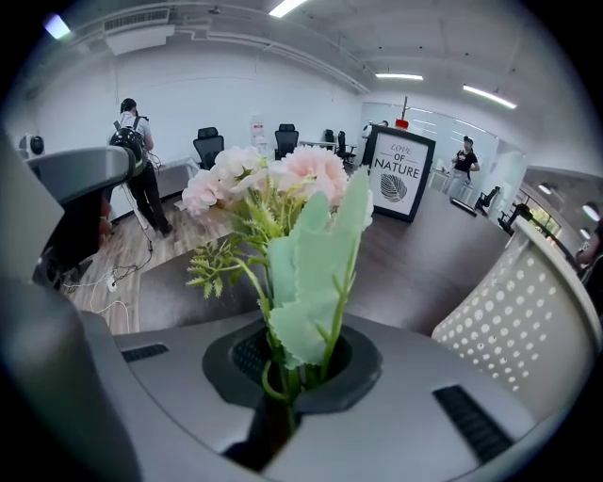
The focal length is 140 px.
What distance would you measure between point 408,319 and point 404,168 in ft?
1.03

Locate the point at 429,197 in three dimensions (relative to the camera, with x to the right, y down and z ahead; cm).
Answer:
(58.0, -17.9, 48.9)

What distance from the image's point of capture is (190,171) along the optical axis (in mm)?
1617

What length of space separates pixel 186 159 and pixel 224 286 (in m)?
2.21

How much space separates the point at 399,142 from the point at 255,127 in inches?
131.48

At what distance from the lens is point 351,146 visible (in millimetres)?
4196

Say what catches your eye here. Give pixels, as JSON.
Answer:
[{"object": "basket", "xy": [527, 312]}, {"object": "blooms", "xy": [272, 184]}]

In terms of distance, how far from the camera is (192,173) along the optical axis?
1.66 m

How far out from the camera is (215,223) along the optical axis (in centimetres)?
10.6

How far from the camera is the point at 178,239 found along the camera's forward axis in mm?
1381

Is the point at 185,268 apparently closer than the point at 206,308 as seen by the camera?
No

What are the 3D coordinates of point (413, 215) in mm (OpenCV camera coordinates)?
(281, -55, 293)

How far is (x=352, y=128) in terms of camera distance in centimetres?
412.9

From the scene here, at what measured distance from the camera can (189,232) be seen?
1481mm

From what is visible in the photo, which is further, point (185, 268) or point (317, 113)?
point (317, 113)

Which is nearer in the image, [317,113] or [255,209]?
[255,209]

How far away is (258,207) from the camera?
0.297 feet

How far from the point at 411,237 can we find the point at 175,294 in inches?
16.56
